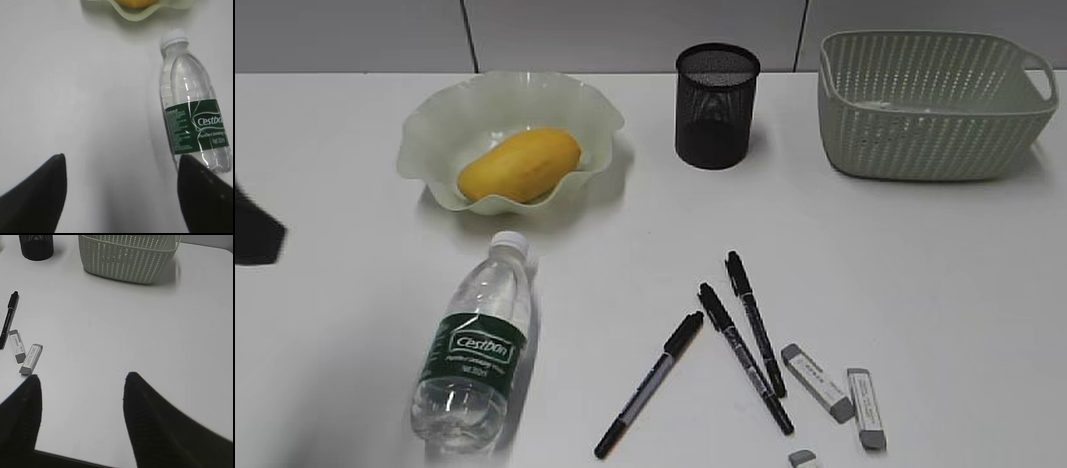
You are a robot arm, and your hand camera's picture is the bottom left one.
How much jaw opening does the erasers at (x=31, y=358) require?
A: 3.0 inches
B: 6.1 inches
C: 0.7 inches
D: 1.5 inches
C: 0.7 inches
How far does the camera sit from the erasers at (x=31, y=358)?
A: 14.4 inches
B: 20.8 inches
A: 14.4 inches
